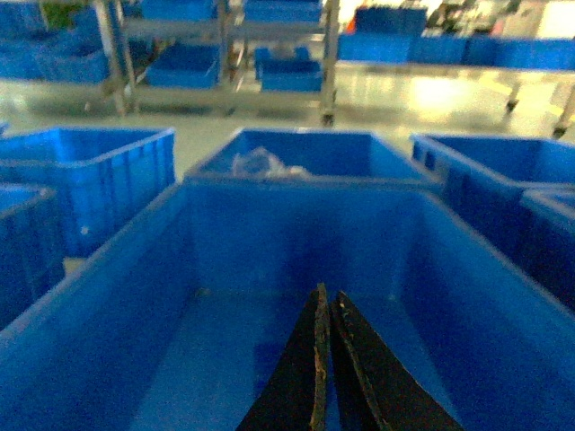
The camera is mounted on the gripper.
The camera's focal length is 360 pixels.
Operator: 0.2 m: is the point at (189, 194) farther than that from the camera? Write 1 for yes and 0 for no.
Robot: 1
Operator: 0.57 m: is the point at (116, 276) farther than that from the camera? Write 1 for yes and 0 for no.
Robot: 0
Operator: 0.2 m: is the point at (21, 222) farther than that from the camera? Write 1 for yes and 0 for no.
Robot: 1
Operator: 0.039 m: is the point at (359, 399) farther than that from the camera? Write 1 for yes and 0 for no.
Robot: 1
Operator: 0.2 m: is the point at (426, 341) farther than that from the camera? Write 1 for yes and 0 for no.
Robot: 1
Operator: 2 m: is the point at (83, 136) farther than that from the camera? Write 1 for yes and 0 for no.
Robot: 0
